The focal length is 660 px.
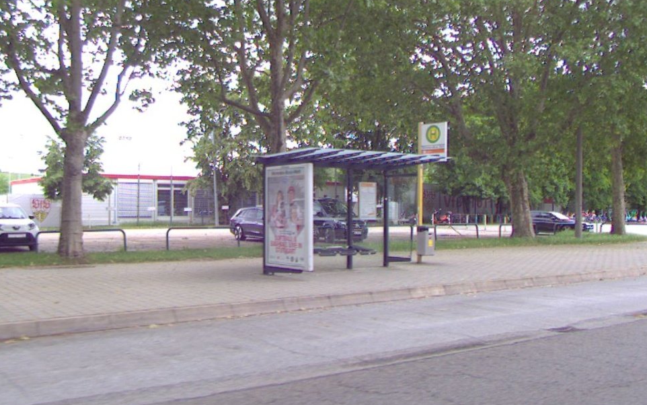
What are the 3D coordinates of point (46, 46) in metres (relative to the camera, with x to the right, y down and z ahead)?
(-9.69, -5.27, 21.87)

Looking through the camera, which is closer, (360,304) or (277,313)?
(277,313)

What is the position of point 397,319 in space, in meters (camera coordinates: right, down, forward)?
(0.99, 1.59, 9.76)

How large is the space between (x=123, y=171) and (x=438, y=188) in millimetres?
31528

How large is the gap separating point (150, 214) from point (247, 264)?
3285 centimetres

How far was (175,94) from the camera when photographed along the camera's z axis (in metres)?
22.0

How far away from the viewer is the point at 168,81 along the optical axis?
853 inches

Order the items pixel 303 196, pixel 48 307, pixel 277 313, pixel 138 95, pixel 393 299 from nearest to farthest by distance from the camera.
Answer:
pixel 48 307 < pixel 277 313 < pixel 393 299 < pixel 303 196 < pixel 138 95

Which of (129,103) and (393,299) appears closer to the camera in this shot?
(393,299)

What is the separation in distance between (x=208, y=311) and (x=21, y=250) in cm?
1101

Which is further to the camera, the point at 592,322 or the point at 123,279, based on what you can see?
the point at 123,279

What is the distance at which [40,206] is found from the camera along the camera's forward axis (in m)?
38.4

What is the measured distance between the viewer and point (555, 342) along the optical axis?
329 inches

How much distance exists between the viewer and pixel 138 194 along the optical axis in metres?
44.8

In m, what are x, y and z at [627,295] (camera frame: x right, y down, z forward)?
(5.42, 1.62, 13.27)

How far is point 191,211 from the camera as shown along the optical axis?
4771 cm

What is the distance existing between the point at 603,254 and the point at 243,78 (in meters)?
12.8

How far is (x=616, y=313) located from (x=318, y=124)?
36.9 m

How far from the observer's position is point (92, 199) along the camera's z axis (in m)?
42.6

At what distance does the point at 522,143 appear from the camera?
99.4 ft

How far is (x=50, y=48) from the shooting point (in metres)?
22.0

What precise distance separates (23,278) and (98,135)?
29041 millimetres

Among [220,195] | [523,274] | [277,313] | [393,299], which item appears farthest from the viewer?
[220,195]
